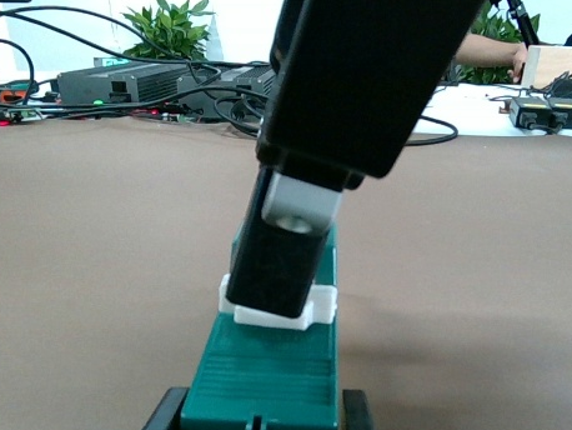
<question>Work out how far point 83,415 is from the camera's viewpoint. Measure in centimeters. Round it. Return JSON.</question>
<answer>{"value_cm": 17}</answer>
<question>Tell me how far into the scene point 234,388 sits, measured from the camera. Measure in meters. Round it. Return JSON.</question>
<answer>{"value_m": 0.14}</answer>
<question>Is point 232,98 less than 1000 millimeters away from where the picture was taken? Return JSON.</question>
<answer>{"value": true}</answer>
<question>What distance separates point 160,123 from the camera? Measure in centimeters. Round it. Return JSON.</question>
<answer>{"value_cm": 64}</answer>
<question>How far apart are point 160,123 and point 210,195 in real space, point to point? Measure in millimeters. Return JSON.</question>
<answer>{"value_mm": 295}</answer>
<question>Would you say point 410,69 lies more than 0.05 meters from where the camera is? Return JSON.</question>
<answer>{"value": true}</answer>
